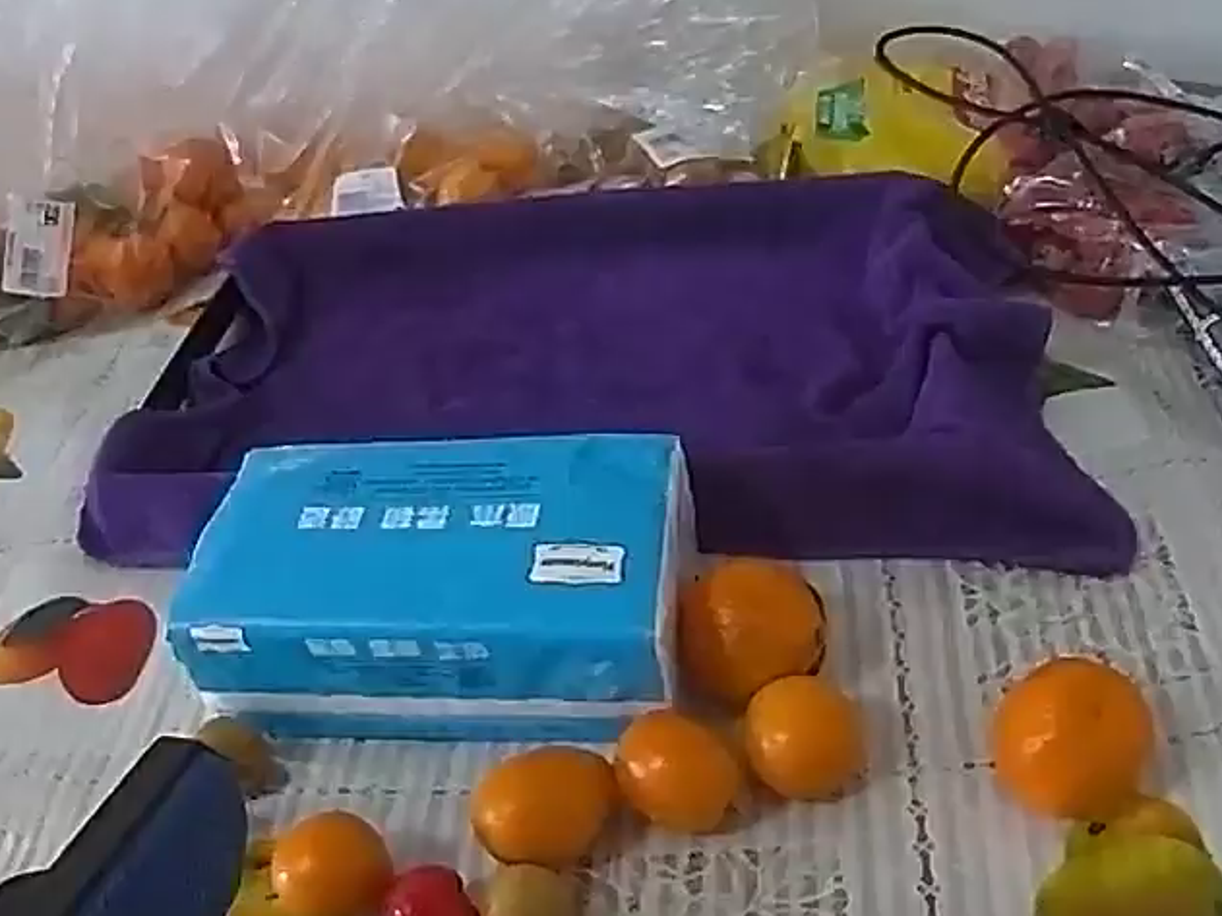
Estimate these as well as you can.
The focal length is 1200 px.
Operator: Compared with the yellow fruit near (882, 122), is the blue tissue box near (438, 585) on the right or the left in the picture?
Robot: left
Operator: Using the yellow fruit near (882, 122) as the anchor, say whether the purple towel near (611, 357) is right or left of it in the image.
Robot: left
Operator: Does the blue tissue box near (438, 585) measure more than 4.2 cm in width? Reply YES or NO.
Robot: YES
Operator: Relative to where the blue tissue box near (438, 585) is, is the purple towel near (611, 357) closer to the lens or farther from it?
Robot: farther
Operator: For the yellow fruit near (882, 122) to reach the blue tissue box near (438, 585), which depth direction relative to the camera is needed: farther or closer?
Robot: closer
